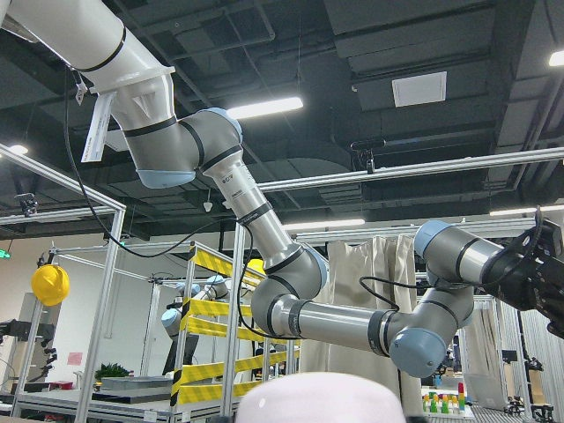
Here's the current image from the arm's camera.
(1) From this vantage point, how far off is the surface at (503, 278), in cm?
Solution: 60 centimeters
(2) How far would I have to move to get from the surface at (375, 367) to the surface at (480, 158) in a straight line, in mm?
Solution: 1028 millimeters
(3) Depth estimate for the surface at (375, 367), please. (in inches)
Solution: 72 inches
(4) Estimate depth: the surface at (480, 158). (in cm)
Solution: 135 centimeters
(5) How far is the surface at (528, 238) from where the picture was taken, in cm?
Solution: 63 centimeters
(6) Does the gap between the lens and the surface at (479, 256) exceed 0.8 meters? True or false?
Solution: false
